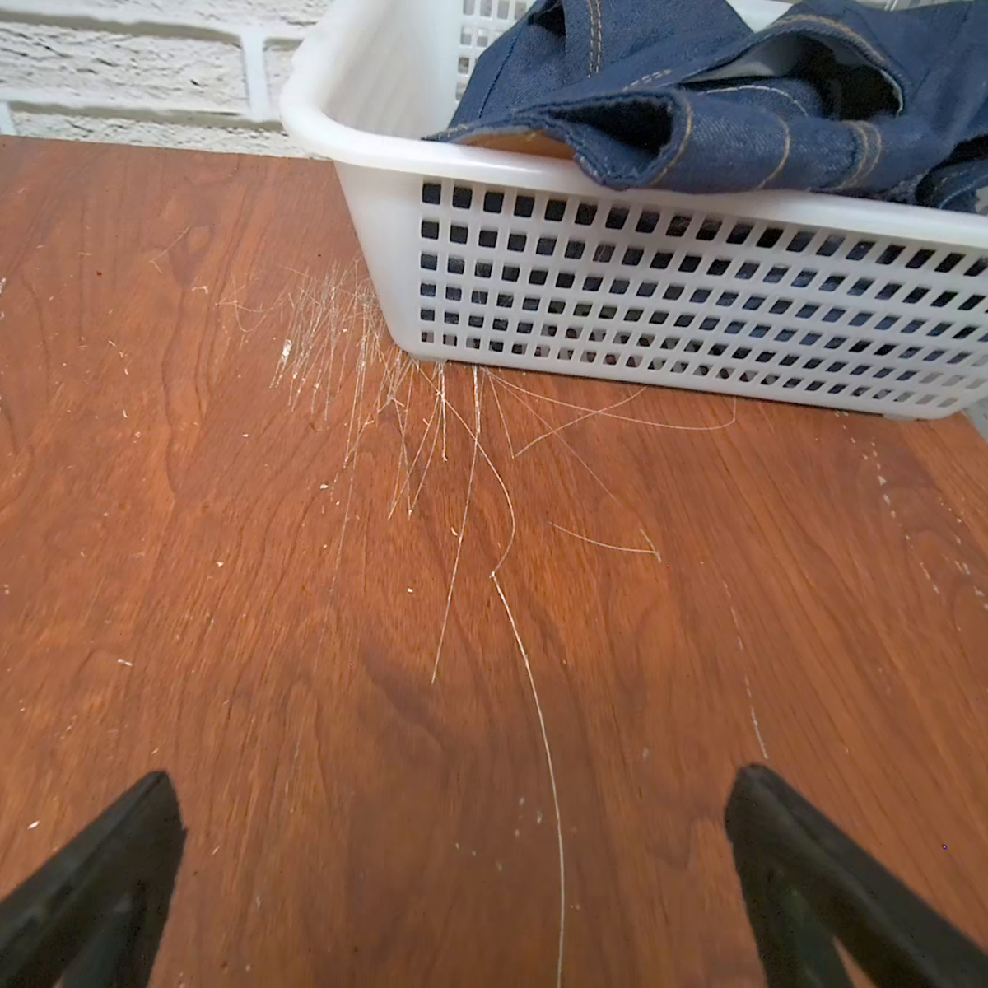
On a round trip from its current spot to the denim at (856, 100) and back, does the gripper's return leg head left in the camera view?
yes
Does hugging the left side of the frame give less or more clearance from the white perforated basket at (790, 296) than hugging the right side?
more
